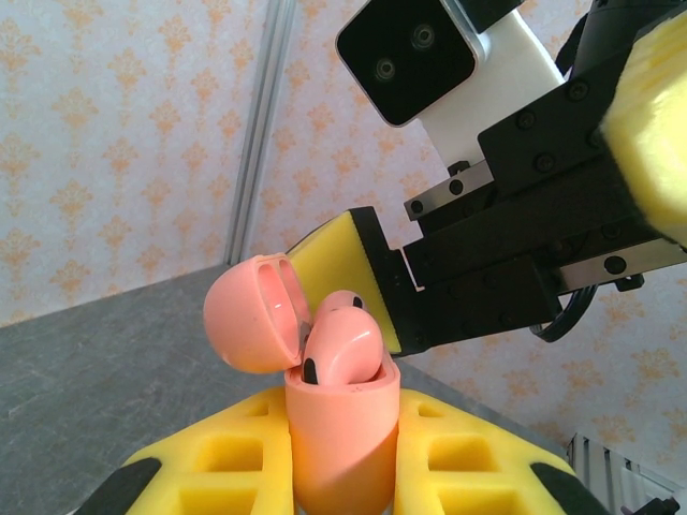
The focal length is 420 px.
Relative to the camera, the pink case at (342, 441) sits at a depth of 6.8 cm.
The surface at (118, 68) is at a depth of 58.0 cm.
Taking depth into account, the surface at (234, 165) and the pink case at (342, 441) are 83.8 cm apart.
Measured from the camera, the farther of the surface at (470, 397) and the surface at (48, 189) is the surface at (470, 397).
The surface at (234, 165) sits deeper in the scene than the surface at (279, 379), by 24.7 cm.
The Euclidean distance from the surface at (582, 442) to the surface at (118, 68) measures 87.8 cm.
